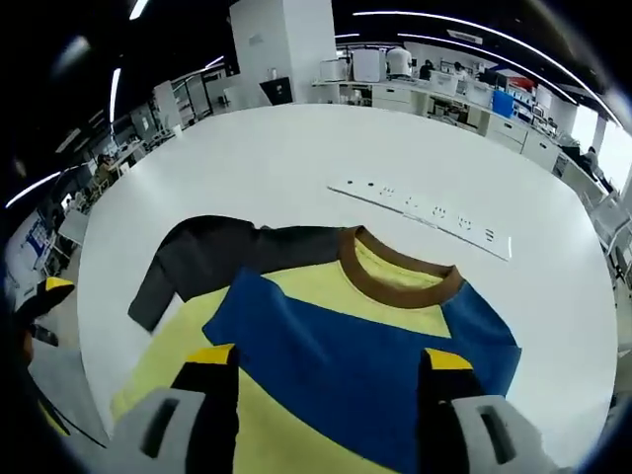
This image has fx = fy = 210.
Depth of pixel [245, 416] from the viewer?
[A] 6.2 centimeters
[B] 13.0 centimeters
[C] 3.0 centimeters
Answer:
[B] 13.0 centimeters
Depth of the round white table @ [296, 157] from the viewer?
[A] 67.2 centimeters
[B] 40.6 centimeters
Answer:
[B] 40.6 centimeters
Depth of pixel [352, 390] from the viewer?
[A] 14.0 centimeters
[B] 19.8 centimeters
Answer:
[A] 14.0 centimeters
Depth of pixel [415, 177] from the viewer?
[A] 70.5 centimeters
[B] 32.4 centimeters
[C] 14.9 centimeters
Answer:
[B] 32.4 centimeters
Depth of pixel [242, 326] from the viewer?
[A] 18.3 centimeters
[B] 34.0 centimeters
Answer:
[A] 18.3 centimeters
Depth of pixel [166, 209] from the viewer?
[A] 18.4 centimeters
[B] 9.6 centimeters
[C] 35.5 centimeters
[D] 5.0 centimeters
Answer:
[C] 35.5 centimeters
